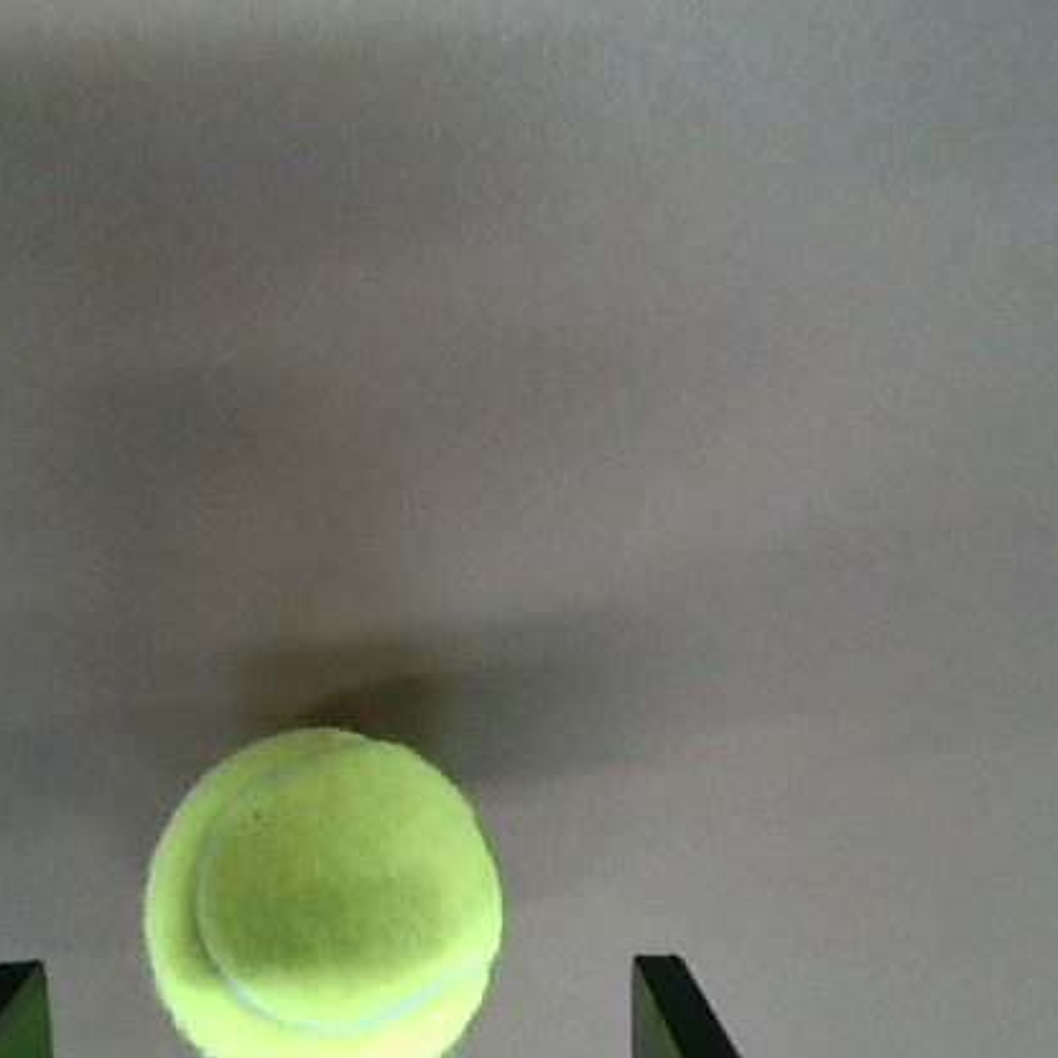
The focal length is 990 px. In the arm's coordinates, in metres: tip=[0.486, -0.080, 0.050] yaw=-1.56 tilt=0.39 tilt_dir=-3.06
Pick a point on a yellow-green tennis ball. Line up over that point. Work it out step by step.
Yellow-green tennis ball: pixel (325, 898)
Spot straight below the gripper: (341, 975)
Error right in the picture ~ -0.003 m
Error up in the picture ~ 0.013 m
Picture right, in the arm's axes = (cos(yaw), sin(yaw)) = (cos(-1.56), sin(-1.56)) = (0.011, -1.000)
Picture up, in the arm's axes = (-sin(yaw), cos(yaw)) = (1.000, 0.011)
Move = error right * picture right + error up * picture up = -0.003 * (0.011, -1.000) + 0.013 * (1.000, 0.011) = (0.013, 0.003) m
Target = tip + move = (0.486, -0.080) + (0.013, 0.003) = (0.499, -0.077) m
Length of the move = sqrt(0.013**2 + 0.003**2) = 0.013 m
Lined up before moving (within 0.02 m)? 0.013 < 0.02, so yes
